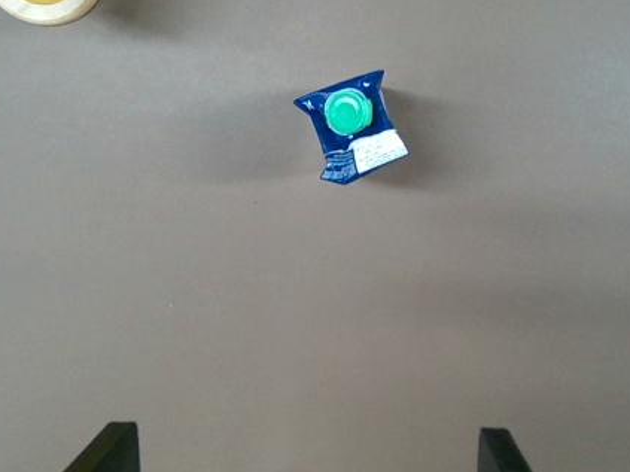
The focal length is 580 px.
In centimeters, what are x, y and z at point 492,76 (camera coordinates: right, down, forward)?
(18.6, -16.7, 59.5)

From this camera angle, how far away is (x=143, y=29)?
612 millimetres

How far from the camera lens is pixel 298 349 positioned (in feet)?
2.190

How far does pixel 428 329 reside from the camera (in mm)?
652

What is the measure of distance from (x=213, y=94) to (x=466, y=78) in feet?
0.877

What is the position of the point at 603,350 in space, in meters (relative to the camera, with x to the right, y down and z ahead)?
(0.332, 0.132, 0.641)

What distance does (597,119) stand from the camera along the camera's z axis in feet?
1.952

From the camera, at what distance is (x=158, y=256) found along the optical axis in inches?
25.92

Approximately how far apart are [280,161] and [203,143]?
0.086m

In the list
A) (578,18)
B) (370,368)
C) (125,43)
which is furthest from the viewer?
(370,368)

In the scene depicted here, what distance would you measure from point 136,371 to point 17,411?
159 mm

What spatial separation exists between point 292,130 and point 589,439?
49.9 centimetres

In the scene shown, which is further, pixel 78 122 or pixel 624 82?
pixel 78 122

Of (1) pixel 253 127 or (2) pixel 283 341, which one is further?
(2) pixel 283 341

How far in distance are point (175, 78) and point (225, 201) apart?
14.0cm

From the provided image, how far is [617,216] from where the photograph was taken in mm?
612

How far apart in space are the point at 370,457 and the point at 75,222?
43.8 cm

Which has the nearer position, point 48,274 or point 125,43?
point 125,43

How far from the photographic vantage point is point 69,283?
67.2 centimetres

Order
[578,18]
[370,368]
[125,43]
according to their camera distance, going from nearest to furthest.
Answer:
1. [578,18]
2. [125,43]
3. [370,368]

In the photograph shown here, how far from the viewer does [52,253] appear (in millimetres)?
667

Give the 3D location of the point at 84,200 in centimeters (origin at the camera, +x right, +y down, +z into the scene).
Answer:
(-25.5, -3.9, 65.2)

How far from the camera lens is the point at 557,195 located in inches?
24.13
